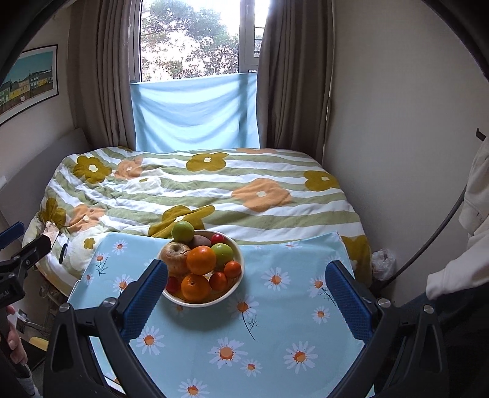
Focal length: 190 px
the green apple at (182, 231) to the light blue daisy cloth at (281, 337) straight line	301 millimetres.
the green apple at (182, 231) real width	51 millimetres.
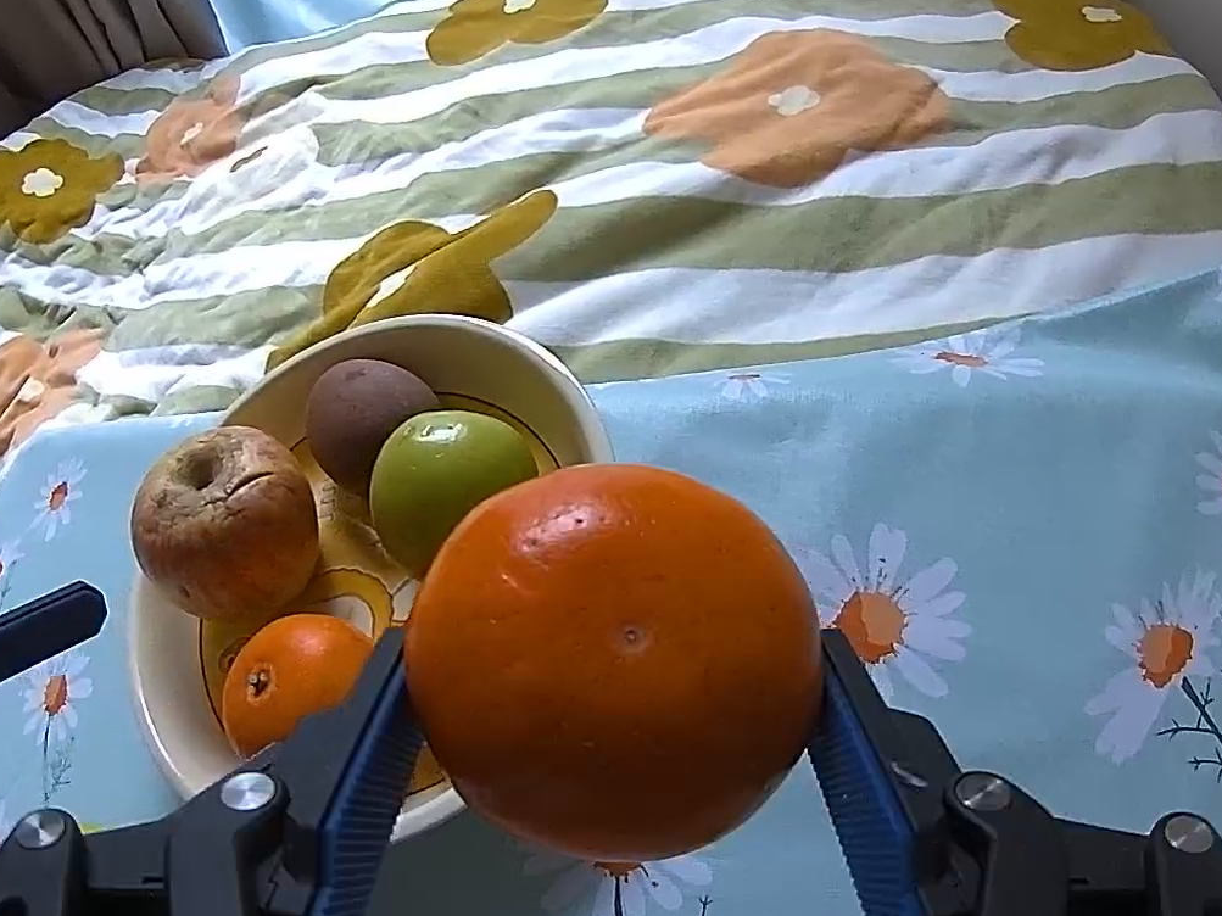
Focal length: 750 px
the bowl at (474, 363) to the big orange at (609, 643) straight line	201 millimetres.
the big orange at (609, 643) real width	57 millimetres.
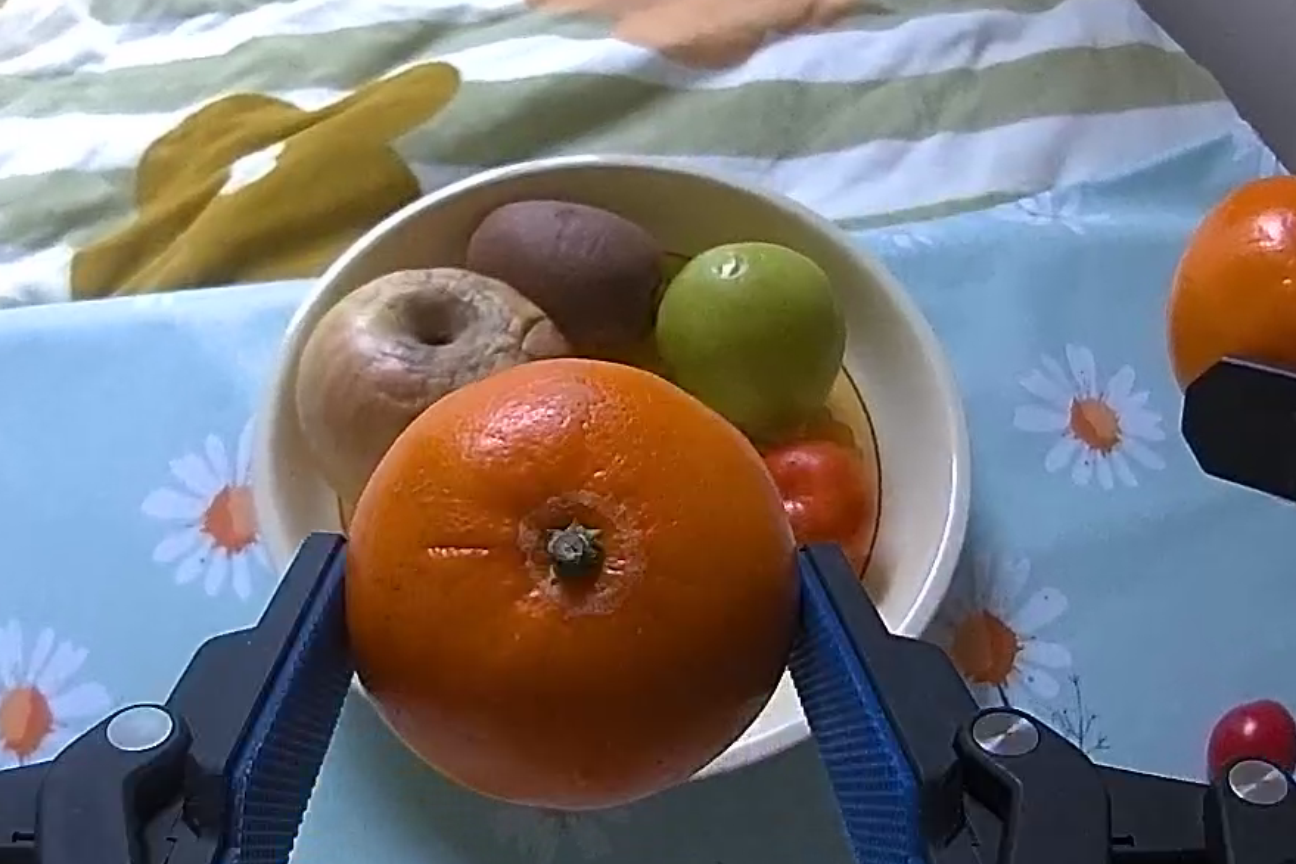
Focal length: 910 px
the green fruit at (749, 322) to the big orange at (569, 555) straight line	159 millimetres.
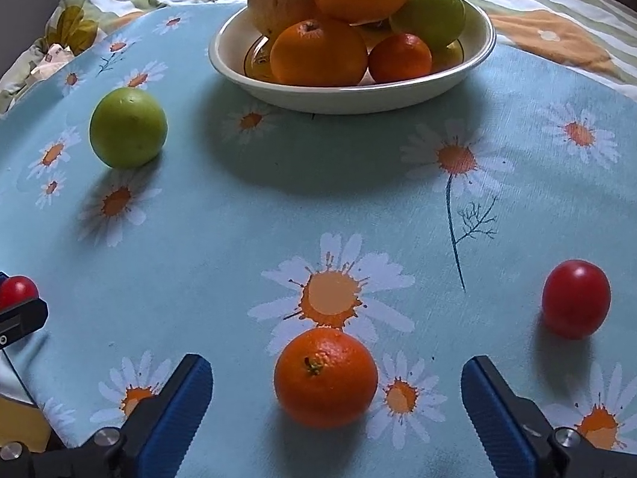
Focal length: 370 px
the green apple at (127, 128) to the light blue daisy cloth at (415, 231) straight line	171 millimetres.
